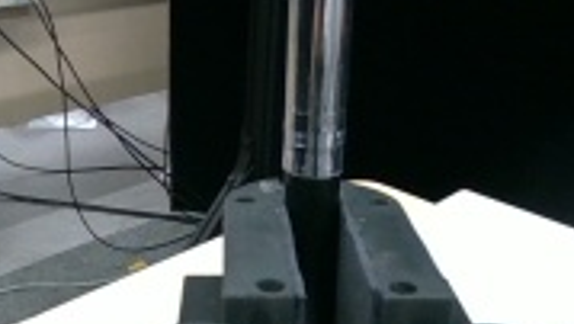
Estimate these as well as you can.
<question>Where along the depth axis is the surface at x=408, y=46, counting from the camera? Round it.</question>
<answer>4 feet</answer>
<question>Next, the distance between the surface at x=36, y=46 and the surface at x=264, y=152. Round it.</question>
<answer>2 feet</answer>
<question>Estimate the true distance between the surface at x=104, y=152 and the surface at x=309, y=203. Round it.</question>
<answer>7 feet</answer>
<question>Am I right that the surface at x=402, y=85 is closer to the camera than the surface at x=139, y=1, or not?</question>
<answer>Yes</answer>
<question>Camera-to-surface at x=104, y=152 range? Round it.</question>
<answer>7 feet</answer>
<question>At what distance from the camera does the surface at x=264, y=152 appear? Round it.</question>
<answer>5 feet</answer>
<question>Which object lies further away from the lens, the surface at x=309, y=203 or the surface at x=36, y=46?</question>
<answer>The surface at x=36, y=46</answer>
